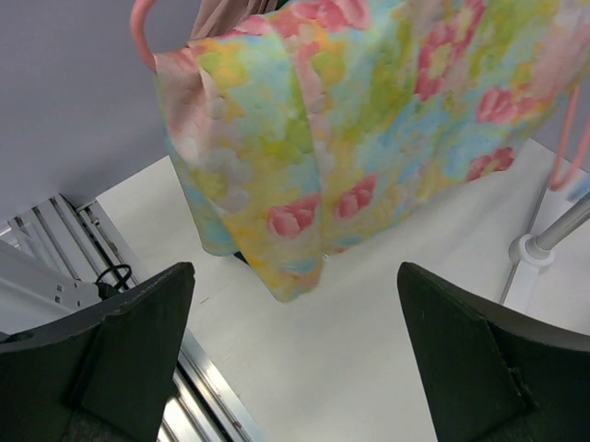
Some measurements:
**Please tell me the depth of the point at (236, 288) as seen from the camera. Measure in metres. A rough figure will do. Digits only.**
0.54

**The point at (36, 78) is how far from the point at (427, 299), in metres? A rough figure will do. Digits only.**
0.58

**Is the point at (484, 349) at less than 0.04 meters from the camera?**
no

**Calculate the distance from the point at (236, 288) to the point at (13, 216). Measure in metres. A rough figure will do. Digits only.**
0.40

**I'm wondering how far the point at (348, 298) is from the point at (505, 427). Measure in metres. A rough figure will do. Digits only.**
0.46

